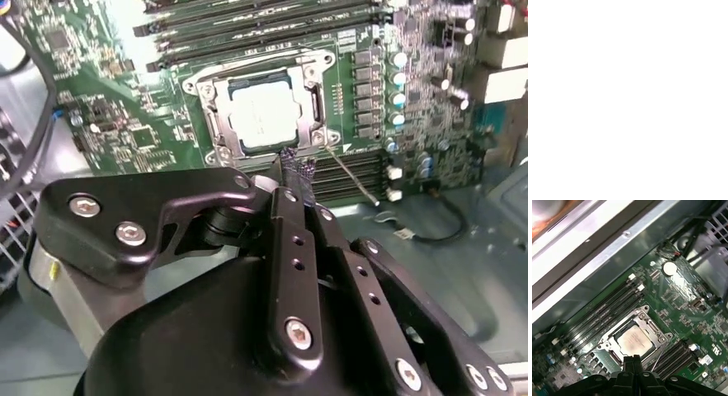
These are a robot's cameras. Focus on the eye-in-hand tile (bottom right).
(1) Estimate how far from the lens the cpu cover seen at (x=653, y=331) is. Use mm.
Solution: About 245 mm.
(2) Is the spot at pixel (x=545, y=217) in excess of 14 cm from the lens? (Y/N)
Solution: Y
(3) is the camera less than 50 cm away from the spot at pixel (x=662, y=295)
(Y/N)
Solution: Y
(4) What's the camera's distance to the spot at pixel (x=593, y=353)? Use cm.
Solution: It's roughly 24.7 cm from the lens.
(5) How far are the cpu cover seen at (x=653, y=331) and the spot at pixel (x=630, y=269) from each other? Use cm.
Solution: Looks like 10.1 cm.
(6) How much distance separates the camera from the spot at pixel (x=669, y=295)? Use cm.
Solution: Somewhere near 25.4 cm.
